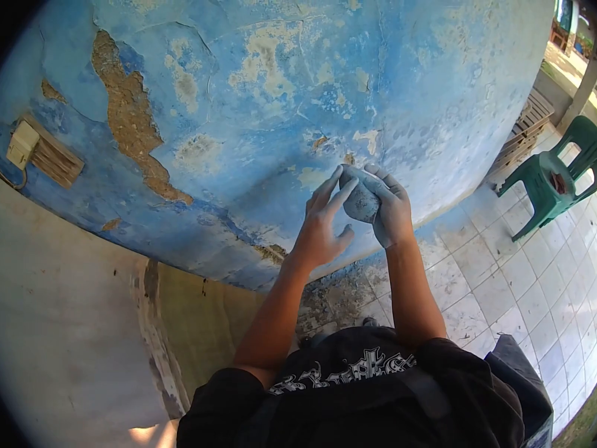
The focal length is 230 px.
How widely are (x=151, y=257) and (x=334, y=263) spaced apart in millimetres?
1001

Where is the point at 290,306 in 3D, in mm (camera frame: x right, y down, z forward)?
(-14, 142, 377)

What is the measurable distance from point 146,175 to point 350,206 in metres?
0.405

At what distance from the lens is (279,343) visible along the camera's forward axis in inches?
13.75

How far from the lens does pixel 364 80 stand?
385 millimetres

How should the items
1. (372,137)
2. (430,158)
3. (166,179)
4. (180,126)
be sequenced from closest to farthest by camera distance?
(180,126) < (166,179) < (372,137) < (430,158)

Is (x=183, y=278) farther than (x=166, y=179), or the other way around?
(x=183, y=278)

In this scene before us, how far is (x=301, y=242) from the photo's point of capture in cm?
40.2

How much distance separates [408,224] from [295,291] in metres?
0.221

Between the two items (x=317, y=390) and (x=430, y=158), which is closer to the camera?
(x=317, y=390)

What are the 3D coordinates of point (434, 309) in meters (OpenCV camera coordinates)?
(0.249, 0.157, 0.348)

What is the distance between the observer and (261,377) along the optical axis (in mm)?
297

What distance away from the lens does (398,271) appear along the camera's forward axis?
1.198 feet

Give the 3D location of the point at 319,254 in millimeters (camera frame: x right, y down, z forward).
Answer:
(34, 51, 378)

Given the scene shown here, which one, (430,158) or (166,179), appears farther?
(430,158)

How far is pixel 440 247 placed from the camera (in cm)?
134.1

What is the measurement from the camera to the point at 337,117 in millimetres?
453

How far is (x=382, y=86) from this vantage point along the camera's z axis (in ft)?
1.324

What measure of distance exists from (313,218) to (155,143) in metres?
0.319

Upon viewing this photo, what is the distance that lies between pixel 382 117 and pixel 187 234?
0.592 m

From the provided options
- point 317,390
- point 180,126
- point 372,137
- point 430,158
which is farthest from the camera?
point 430,158

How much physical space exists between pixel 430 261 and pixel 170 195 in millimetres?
1479

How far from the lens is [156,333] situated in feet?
1.650
